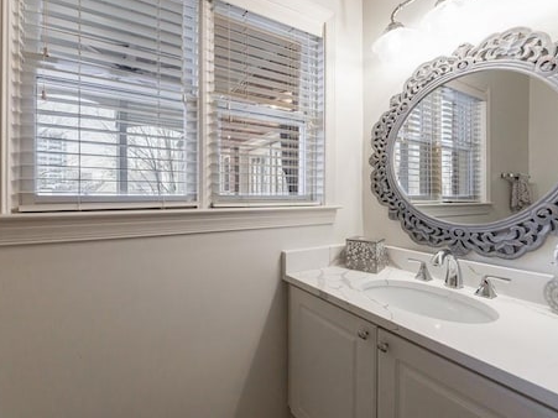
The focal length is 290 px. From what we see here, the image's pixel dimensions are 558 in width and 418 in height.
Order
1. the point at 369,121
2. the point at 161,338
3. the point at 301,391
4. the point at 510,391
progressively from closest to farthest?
the point at 510,391
the point at 161,338
the point at 301,391
the point at 369,121

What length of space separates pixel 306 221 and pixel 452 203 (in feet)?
2.16

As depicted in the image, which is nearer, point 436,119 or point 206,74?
point 206,74

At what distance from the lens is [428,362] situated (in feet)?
2.92

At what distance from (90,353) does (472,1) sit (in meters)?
2.03

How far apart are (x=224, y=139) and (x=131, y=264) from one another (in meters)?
0.64

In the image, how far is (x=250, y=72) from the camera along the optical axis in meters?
1.31

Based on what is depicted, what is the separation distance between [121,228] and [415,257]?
4.39 ft

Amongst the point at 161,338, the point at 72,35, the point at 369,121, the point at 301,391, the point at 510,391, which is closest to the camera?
the point at 510,391

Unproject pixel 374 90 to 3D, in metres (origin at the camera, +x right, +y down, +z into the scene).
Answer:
(0.52, -0.67, 1.65)

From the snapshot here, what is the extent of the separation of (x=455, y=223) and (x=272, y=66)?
1.11 meters

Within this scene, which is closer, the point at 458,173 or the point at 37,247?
the point at 37,247

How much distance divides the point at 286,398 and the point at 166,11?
184 cm

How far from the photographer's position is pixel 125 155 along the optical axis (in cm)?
102

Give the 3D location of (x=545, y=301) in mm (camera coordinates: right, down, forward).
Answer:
(902, 313, 1111)

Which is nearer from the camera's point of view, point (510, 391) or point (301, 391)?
point (510, 391)

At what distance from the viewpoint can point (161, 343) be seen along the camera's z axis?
3.65 feet

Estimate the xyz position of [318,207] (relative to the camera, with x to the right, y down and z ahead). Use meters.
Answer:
(0.19, -0.01, 1.52)

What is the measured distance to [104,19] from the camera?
3.12 ft

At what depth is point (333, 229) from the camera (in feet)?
5.35

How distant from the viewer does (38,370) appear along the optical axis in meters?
0.89

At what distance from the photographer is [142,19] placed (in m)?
1.02

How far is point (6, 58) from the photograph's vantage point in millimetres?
776
